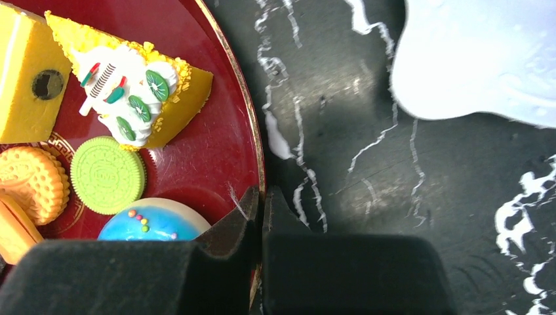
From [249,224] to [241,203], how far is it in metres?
0.020

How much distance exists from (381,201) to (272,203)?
0.212 ft

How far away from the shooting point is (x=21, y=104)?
0.457ft

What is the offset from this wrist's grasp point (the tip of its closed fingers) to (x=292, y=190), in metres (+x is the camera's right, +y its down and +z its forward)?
(0.016, -0.001, 0.005)

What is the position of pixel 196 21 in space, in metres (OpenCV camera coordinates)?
(-0.041, -0.068, 0.140)

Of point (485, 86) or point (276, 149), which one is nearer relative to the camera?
point (485, 86)

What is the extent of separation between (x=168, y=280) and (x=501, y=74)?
0.478 ft

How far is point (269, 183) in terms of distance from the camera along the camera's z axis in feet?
0.510

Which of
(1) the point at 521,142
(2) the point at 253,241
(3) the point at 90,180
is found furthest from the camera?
(3) the point at 90,180

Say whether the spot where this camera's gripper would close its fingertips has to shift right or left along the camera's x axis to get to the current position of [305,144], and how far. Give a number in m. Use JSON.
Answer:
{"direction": "right", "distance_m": 0.022}

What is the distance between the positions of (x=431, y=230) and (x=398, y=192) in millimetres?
26

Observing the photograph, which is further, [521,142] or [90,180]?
[90,180]

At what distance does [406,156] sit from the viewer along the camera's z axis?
143 mm

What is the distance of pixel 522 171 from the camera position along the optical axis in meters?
0.136

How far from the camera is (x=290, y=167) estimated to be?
153 millimetres

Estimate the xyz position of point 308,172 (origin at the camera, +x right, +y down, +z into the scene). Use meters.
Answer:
(0.016, 0.007, 0.152)

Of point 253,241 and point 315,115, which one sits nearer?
point 253,241

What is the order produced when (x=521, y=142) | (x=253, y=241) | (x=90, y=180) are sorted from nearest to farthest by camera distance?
(x=253, y=241), (x=521, y=142), (x=90, y=180)

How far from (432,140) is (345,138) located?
0.139 ft

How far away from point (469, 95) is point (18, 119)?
0.212 m

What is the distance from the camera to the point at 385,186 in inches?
5.77

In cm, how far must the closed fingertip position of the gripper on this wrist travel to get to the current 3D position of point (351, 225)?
5.0

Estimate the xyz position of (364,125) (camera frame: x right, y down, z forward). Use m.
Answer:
(0.043, -0.018, 0.144)

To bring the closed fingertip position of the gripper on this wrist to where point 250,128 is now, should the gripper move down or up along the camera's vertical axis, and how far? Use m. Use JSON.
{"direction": "up", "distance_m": 0.034}

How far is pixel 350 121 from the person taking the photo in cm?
14.5

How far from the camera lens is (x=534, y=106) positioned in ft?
0.373

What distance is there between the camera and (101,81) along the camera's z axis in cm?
11.4
